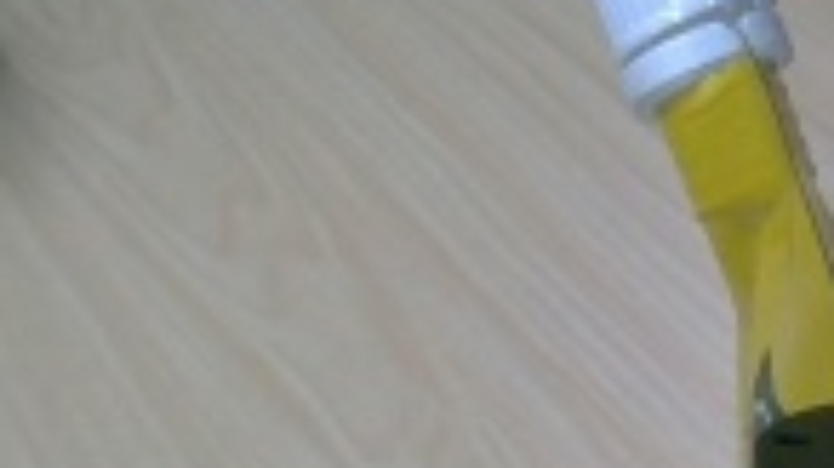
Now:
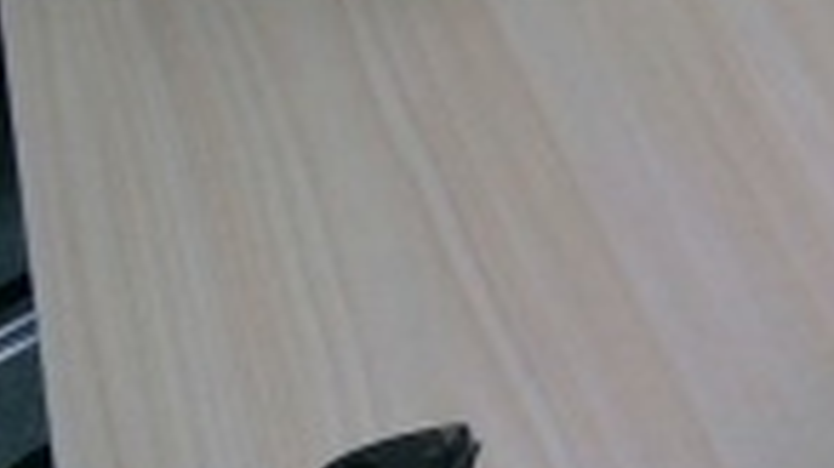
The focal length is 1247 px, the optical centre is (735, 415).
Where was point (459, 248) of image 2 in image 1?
out of view
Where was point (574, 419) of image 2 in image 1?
out of view
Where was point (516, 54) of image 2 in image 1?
out of view
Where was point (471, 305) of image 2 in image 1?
out of view
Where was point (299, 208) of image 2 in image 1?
out of view
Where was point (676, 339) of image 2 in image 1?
out of view
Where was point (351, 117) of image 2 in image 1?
out of view
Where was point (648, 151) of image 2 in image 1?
out of view
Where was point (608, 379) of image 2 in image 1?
out of view
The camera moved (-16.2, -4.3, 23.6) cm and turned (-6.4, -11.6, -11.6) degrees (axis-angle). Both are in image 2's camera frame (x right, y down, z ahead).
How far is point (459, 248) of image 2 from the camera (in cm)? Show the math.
Same point in image 1: out of view, so can't triangulate
Estimated depth ~ 21.7 cm
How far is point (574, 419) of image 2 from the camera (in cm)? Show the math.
Same point in image 1: out of view, so can't triangulate
Estimated depth ~ 19.3 cm
